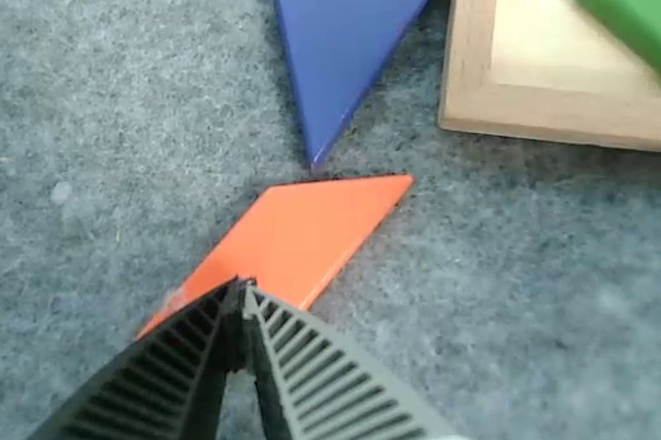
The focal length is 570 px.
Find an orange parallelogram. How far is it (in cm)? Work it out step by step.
Location: (301, 237)
Edge pixels: (236, 222), (318, 295)
Span in the image = √((318 - 236)² + (295 - 222)²) = 110 px
True span ≈ 2.5 cm
Depth = focal length · true span / span in the image = 570 · 2.5 / 110 = 13.0 cm
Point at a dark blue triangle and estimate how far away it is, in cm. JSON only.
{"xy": [358, 28], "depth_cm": 13.9}
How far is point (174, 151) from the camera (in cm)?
14.8
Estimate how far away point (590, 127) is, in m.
0.13
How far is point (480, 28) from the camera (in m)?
0.14
